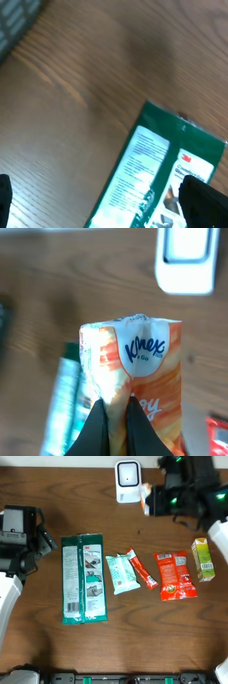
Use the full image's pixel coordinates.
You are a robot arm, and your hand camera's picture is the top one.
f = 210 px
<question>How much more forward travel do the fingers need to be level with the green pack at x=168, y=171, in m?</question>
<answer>0.154</answer>
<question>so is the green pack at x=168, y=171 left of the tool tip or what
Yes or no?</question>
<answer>no</answer>
